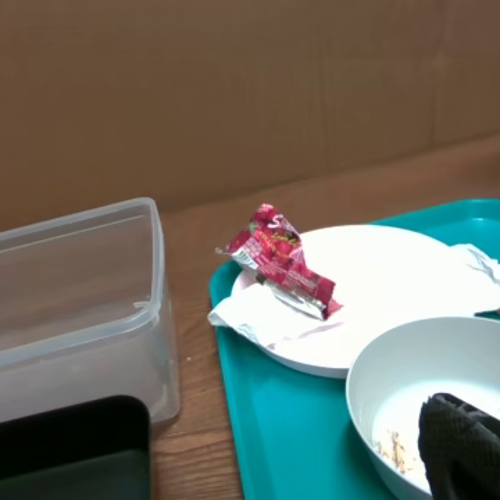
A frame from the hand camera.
Q: lateral offset of the white bowl seen at 475,359 from the end effector's fingertips. Report lengths in cm.
Answer: right 15.5
The white napkin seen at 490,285 is on the left or the right of the end effector?
Answer: right
How much lateral travel brings the tool tip in line with the red wrapper? Report lengths in cm.
Answer: right 5.0
tcp to the red wrapper along the approach axis, how far
Report lengths in cm. Number only.
Answer: 27.7
